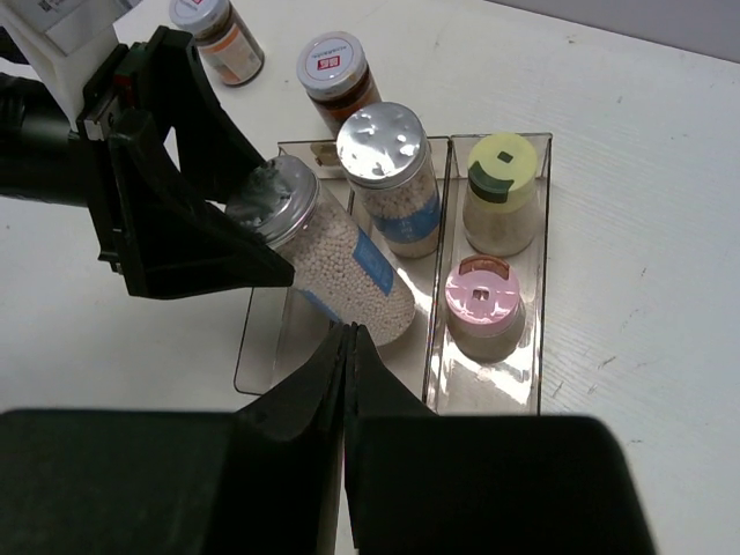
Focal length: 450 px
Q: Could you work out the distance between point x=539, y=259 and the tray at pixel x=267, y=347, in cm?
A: 26.1
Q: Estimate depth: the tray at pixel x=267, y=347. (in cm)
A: 43.6
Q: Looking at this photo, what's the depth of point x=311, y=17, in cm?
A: 54.1
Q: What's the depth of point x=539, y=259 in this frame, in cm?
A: 38.4
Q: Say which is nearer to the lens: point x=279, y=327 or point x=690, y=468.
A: point x=690, y=468
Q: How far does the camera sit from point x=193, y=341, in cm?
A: 45.9
